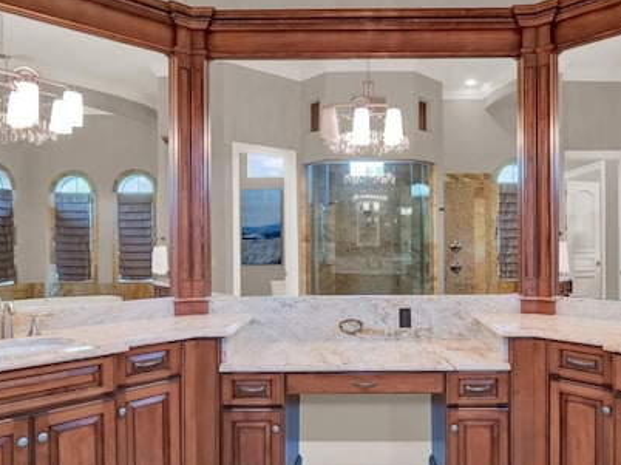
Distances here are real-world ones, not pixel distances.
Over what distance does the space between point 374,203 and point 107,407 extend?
1.85 metres

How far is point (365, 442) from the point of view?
10.3 ft

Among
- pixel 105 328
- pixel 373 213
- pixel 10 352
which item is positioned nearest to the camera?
pixel 10 352

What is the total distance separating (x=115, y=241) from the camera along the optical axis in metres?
3.02

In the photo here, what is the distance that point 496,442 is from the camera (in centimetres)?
248

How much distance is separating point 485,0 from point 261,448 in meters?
2.80

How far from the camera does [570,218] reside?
2915 millimetres

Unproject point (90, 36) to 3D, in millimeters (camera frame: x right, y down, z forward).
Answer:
(-1175, -1056, 2994)

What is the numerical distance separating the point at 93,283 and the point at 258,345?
95 cm

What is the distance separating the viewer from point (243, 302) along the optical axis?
318cm

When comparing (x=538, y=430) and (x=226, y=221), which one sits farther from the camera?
(x=226, y=221)

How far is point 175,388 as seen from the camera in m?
2.57

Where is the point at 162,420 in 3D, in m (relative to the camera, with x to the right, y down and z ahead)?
(-0.68, 0.88, 2.53)

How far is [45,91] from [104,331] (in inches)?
50.4

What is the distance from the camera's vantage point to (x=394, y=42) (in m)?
3.13

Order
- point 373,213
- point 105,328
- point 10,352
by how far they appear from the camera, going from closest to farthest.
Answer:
point 10,352 → point 105,328 → point 373,213

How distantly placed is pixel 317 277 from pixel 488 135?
1.34 metres

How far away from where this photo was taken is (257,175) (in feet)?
10.8

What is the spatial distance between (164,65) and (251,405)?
198 cm

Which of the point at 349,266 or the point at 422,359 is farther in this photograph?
the point at 349,266

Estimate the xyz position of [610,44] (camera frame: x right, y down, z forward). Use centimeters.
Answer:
(166, -104, 280)

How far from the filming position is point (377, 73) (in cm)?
318
